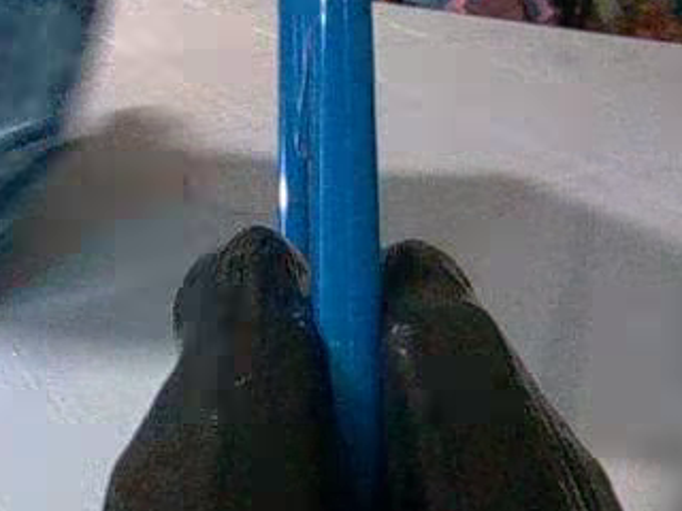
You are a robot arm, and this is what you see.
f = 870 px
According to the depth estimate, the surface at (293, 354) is 7 centimeters from the camera.
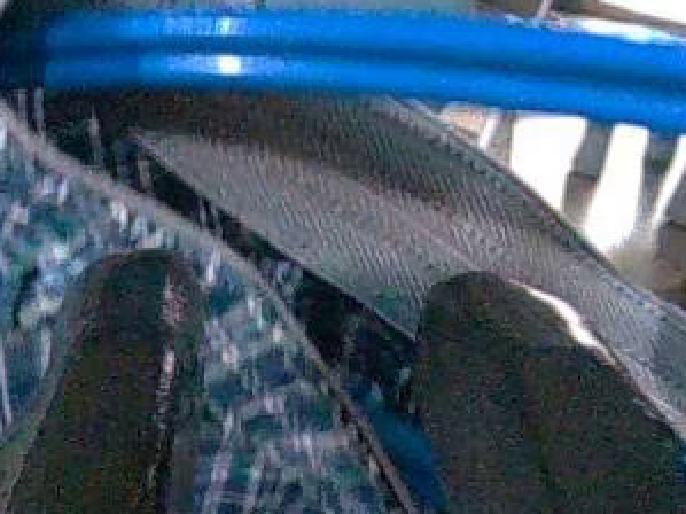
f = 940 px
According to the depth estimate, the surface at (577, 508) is 7 centimeters from the camera.
